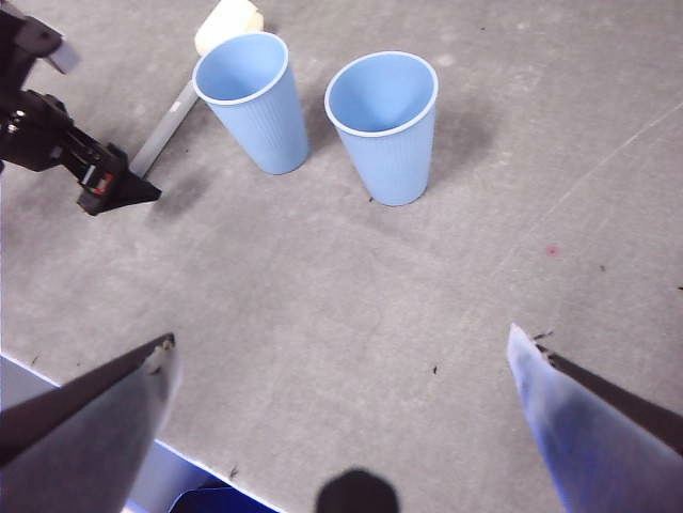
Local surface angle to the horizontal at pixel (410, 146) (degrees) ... 85
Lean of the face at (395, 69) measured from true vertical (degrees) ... 15
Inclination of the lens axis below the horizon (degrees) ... 60
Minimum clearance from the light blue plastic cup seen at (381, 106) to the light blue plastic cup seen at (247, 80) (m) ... 0.041
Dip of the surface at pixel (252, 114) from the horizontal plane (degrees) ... 86
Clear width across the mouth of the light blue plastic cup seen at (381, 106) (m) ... 0.075
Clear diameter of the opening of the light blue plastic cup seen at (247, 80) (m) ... 0.073
